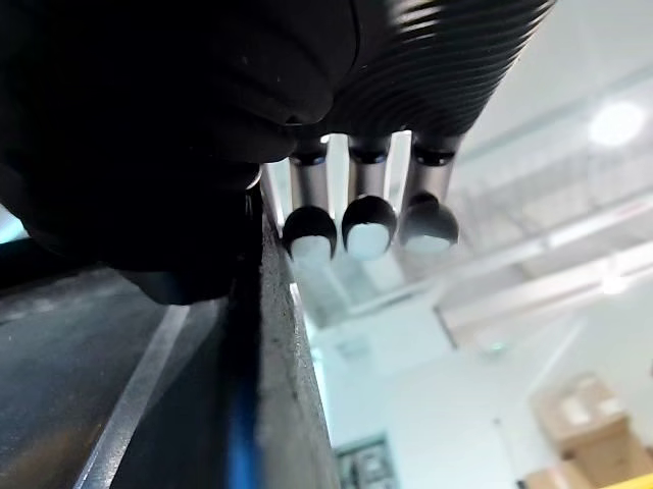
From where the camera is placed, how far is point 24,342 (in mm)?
147

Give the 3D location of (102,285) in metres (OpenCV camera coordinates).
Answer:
(-0.096, 0.013, 0.137)

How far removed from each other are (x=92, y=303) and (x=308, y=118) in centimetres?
12.8

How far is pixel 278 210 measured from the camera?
11.7 centimetres

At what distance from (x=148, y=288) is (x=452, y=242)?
9.4 centimetres

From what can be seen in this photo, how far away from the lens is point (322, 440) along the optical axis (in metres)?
0.08

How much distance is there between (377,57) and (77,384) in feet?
0.49

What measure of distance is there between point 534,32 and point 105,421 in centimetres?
16.7

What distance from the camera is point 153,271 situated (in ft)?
0.21

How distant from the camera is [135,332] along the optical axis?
0.13 m

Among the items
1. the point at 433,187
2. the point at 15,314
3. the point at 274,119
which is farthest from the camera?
the point at 15,314

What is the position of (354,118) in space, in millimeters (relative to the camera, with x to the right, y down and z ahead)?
(10, -40, 89)

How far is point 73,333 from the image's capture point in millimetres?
142

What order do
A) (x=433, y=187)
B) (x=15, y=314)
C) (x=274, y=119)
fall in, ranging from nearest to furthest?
(x=274, y=119), (x=433, y=187), (x=15, y=314)

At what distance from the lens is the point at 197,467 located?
0.148 feet

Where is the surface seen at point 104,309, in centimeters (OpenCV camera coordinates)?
(-9.5, 2.3, 13.6)

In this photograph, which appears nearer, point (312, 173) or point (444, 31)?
point (444, 31)

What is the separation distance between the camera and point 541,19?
0.251 feet

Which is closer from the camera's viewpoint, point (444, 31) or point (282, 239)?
point (444, 31)

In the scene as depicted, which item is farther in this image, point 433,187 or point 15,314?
point 15,314

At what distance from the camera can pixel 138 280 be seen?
6.8 centimetres

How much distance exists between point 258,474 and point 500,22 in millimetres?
95
